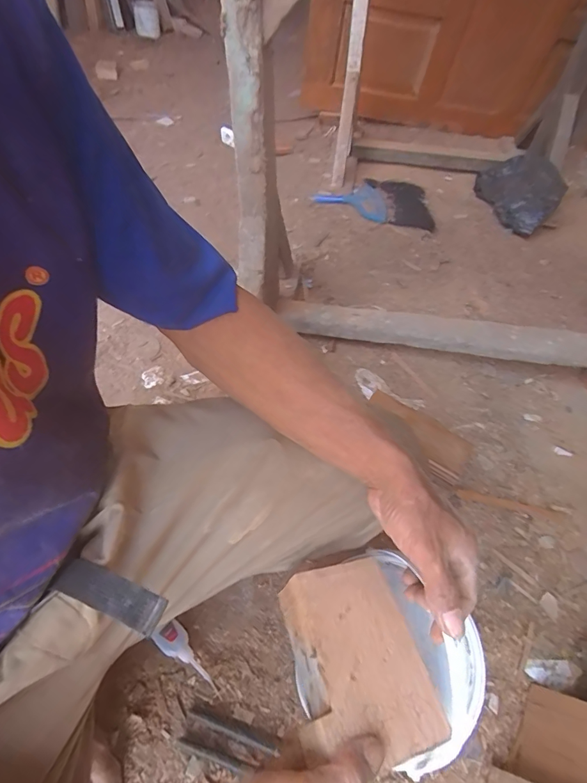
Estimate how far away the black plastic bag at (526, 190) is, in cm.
131.1
